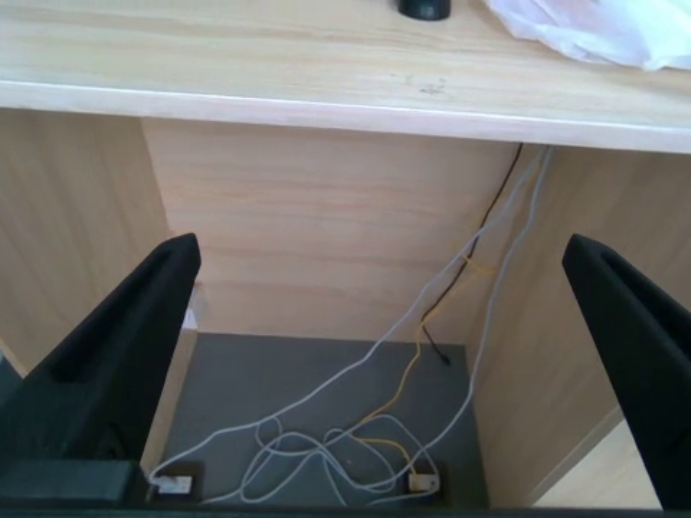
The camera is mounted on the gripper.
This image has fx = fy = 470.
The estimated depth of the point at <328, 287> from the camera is 115.5 centimetres.
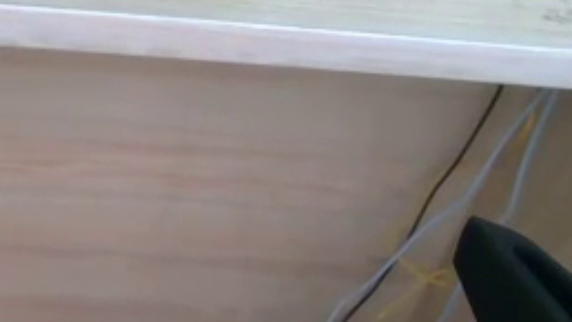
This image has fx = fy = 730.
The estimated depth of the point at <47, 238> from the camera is 99.5 centimetres.
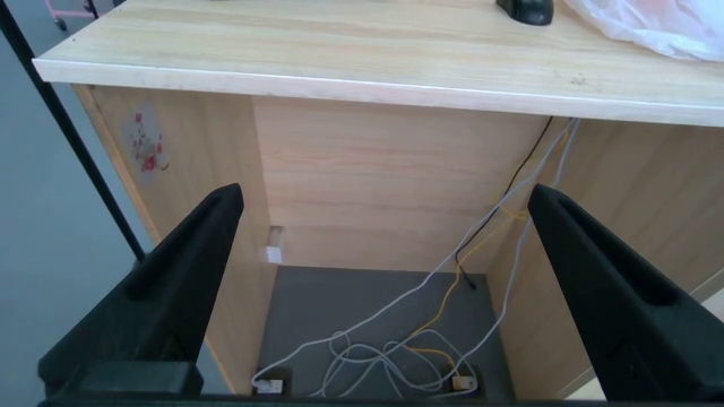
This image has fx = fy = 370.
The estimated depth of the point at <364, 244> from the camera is 121.0 centimetres.
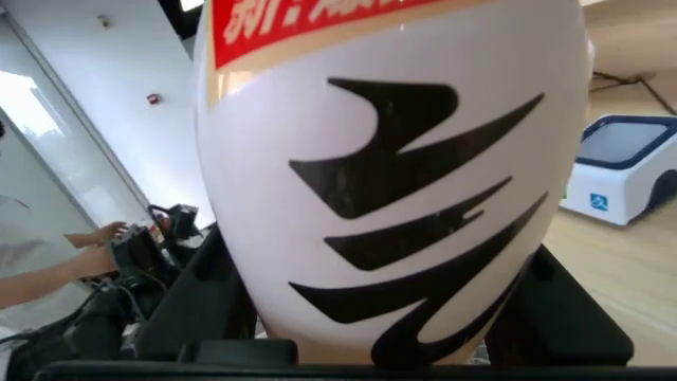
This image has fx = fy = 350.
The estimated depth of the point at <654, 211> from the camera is 35.4 centimetres.
